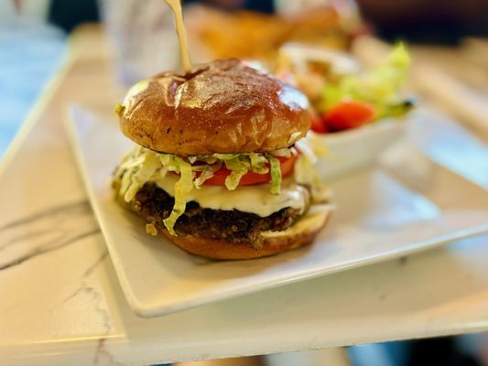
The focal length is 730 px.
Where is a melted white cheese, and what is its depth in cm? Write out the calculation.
Pixel: (244, 196)
Endpoints: (155, 181), (309, 201)
Size in pixels = √((309 - 155)² + (201 - 181)²) = 155 px
Actual size ≈ 8.9 cm
Depth = focal length · actual size / size in pixels = 730 · 8.9 / 155 = 41.9 cm
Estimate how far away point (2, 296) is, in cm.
38.2
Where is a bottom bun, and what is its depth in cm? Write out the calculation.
Pixel: (268, 238)
Endpoints: (175, 243), (325, 223)
Size in pixels = √((325 - 175)² + (243 - 223)²) = 151 px
Actual size ≈ 8.7 cm
Depth = focal length · actual size / size in pixels = 730 · 8.7 / 151 = 42.1 cm
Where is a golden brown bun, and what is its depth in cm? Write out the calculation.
Pixel: (214, 111)
Endpoints: (117, 111), (306, 111)
Size in pixels = 306 - 117 = 189 px
Actual size ≈ 10.5 cm
Depth = focal length · actual size / size in pixels = 730 · 10.5 / 189 = 40.6 cm
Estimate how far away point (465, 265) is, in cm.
43.6
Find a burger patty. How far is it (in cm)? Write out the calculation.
Pixel: (209, 218)
Endpoints: (132, 205), (287, 227)
Size in pixels = √((287 - 132)² + (227 - 205)²) = 157 px
Actual size ≈ 9.0 cm
Depth = focal length · actual size / size in pixels = 730 · 9.0 / 157 = 41.8 cm
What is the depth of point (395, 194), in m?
0.526
